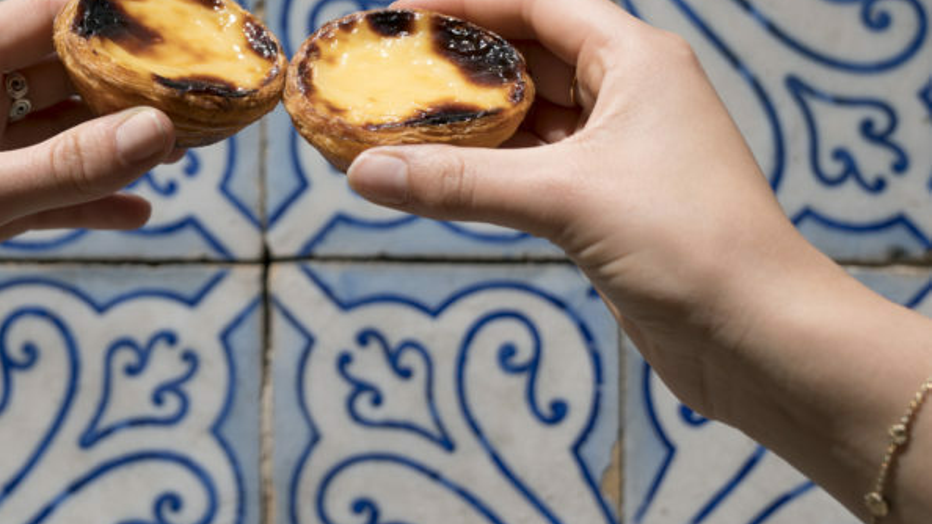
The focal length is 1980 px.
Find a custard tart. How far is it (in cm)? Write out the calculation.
Location: (405, 83)
Opposite edges: (284, 85), (531, 82)
Size in the image = √((531 - 284)² + (85 - 82)²) = 247 px
True size ≈ 7.5 cm
Distance = focal length × true size / size in the image = 1980 × 7.5 / 247 = 60.1 cm
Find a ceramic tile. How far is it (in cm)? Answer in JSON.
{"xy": [443, 440], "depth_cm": 75.6}
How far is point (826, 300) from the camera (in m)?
0.548
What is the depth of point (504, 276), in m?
0.759
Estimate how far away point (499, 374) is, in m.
0.756
